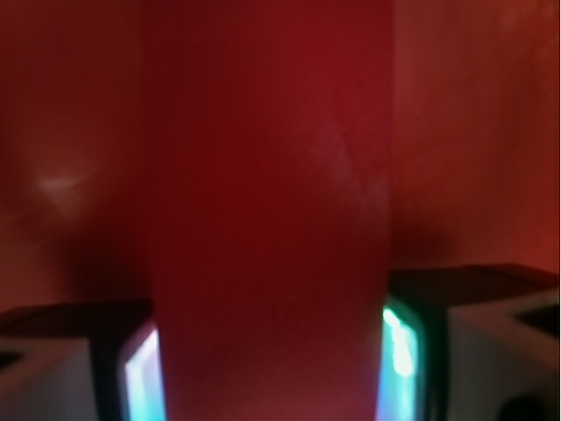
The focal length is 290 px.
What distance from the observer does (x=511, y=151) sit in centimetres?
7.5

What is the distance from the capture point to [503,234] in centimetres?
8.6

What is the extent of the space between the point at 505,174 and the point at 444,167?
2.1 cm

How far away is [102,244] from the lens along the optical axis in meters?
0.07

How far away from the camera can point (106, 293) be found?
0.08 m

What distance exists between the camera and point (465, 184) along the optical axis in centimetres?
7.8

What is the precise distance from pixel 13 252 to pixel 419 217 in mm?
112

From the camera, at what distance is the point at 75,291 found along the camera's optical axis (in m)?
0.08

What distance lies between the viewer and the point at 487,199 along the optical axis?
0.264ft

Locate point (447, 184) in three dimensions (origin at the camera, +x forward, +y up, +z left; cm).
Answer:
(7.7, 0.8, -5.0)

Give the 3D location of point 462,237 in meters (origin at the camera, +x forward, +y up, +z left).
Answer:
(0.084, -0.007, -0.059)

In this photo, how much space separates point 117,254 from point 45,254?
0.065 ft

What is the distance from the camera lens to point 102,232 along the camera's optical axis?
0.07 m
